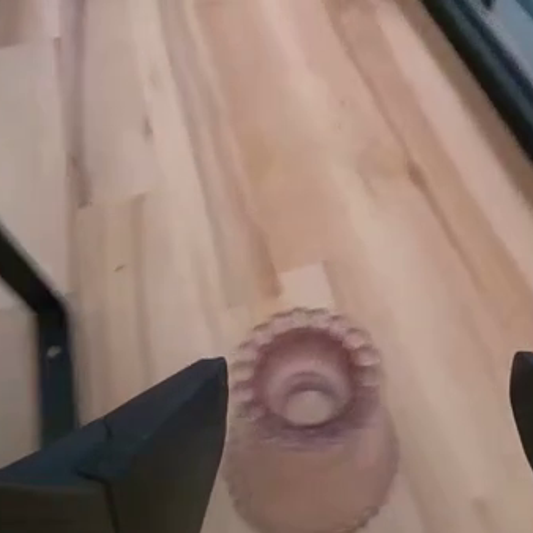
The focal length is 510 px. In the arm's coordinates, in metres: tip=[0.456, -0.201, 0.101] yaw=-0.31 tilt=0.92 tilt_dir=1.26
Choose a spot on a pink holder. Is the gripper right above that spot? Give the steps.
Pink holder: at (305, 424)
Spot straight below the gripper: (365, 414)
Error right in the picture ≈ -0.015 m
Error up in the picture ≈ -0.002 m
Picture right, in the arm's axes = (cos(yaw), sin(yaw)) = (cos(-0.31), sin(-0.31)) = (0.952, -0.305)
Picture up, in the arm's axes = (-sin(yaw), cos(yaw)) = (0.305, 0.952)
Move = error right · picture right + error up · picture up = -0.015 · (0.952, -0.305) + (-0.002) · (0.305, 0.952) = (-0.015, 0.003) m
New position = tip + move = (0.456, -0.201) + (-0.015, 0.003) = (0.441, -0.198) m
Length of the move = √((-0.015)² + 0.003²) = 0.015 m
Lined up (within 0.02 m)? 0.015 < 0.02, so yes
